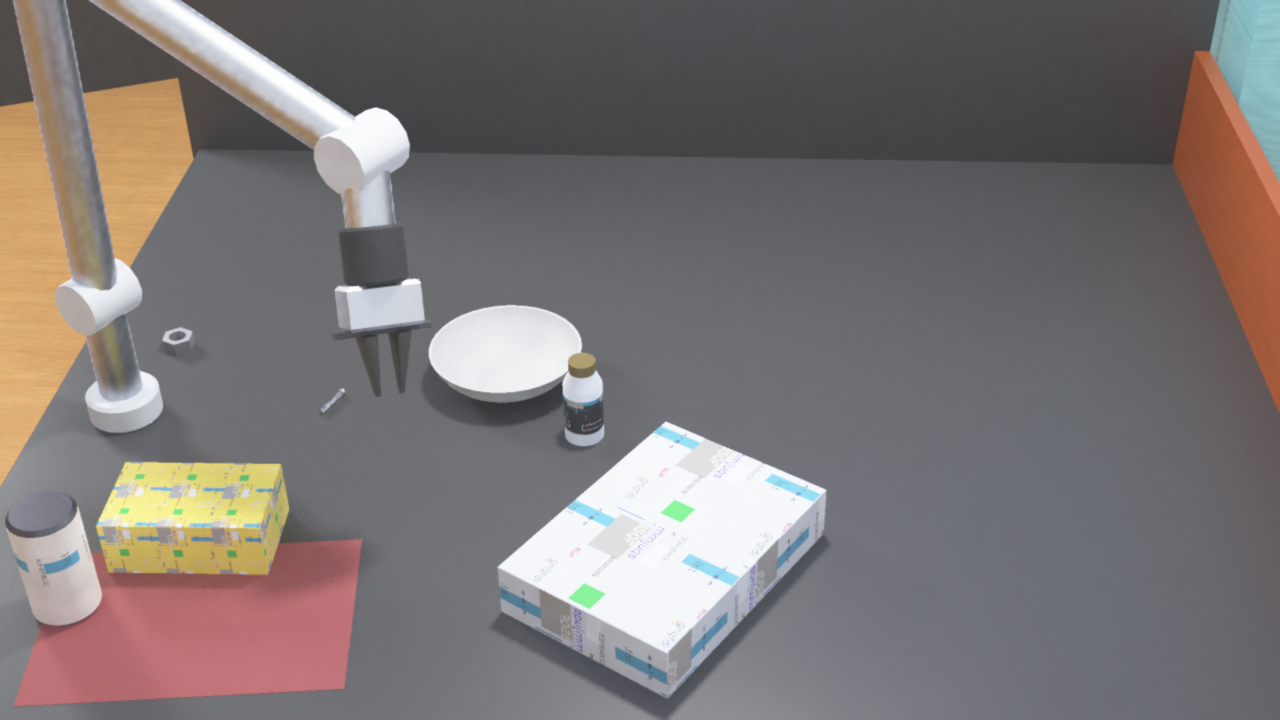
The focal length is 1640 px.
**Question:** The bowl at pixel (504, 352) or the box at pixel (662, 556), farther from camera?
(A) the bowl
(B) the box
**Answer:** A

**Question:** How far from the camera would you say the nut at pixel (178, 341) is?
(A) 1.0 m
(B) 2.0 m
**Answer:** B

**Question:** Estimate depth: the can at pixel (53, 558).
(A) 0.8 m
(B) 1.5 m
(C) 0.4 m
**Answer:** B

